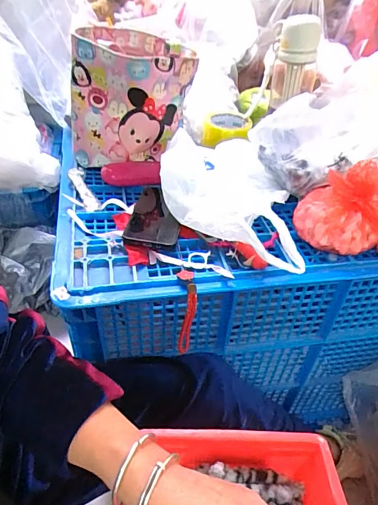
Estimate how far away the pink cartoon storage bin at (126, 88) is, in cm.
70.4
